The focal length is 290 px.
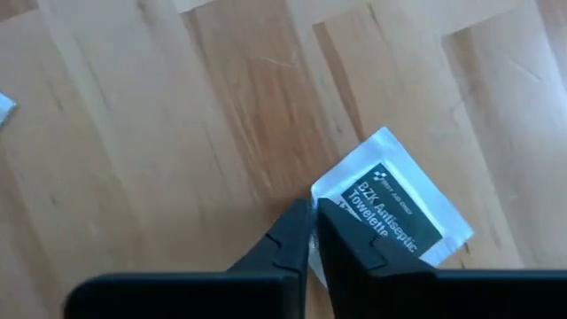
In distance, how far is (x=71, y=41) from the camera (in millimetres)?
82

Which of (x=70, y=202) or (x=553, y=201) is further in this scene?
(x=553, y=201)

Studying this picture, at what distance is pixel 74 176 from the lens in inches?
3.43

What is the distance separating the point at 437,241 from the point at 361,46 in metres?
0.075

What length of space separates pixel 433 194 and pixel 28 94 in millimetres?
134

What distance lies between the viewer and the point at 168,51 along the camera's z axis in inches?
3.39

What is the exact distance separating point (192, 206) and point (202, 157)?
0.054 ft

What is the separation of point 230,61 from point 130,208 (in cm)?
5.6

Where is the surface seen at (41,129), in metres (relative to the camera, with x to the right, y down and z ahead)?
(-0.073, -0.009, 0.084)

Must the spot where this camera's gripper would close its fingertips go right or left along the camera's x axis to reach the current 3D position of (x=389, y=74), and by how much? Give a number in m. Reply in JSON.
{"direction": "right", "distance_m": 0.024}

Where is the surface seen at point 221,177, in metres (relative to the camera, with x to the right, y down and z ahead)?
(-0.022, 0.005, 0.094)

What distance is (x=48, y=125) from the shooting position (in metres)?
0.084

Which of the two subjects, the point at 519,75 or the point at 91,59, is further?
the point at 519,75

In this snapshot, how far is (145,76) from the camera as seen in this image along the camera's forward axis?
0.086 metres

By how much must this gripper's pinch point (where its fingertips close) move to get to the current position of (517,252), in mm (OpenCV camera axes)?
(82, 18, 5)

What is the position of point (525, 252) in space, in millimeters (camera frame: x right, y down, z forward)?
(96, 37, 115)

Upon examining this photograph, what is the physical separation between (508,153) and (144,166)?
12.9cm

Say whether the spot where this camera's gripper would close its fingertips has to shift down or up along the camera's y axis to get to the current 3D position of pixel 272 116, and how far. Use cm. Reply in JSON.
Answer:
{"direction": "up", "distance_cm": 3.3}

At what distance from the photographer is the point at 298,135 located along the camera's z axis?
95 millimetres

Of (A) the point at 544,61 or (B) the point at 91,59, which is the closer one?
(B) the point at 91,59

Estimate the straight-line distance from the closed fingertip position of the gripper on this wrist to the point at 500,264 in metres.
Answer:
0.078

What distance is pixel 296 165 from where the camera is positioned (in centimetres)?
9.7

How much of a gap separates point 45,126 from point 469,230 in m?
0.148

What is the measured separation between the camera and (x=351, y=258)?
66mm

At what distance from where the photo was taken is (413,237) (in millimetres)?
104
